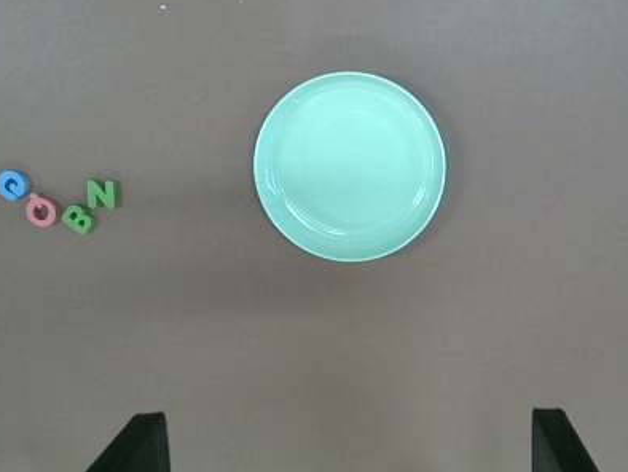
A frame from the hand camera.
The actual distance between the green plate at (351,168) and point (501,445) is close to 37 centimetres.
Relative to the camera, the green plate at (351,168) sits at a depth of 65 centimetres.
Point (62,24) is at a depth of 67 centimetres.
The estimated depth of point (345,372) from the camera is 72 centimetres.
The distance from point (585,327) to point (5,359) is 67 centimetres.
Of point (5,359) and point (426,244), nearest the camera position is point (426,244).
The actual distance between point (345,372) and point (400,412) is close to 8 centimetres.
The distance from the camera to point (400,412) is 72 centimetres.
